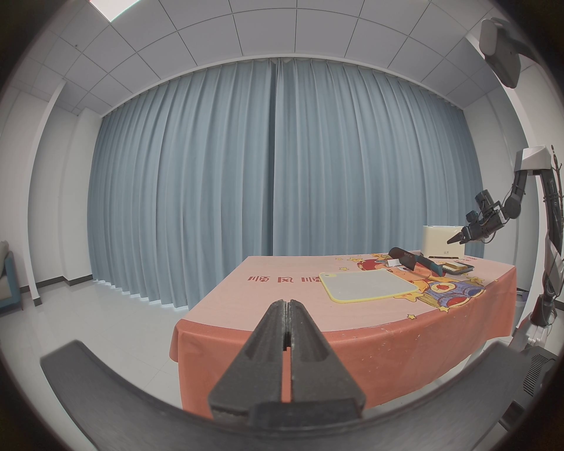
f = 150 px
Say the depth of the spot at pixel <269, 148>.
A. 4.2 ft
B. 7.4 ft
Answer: A. 4.2 ft
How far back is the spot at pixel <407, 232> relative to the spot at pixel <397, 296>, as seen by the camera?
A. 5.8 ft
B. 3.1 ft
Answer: B. 3.1 ft
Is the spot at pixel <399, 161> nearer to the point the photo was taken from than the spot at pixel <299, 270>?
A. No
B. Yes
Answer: A. No
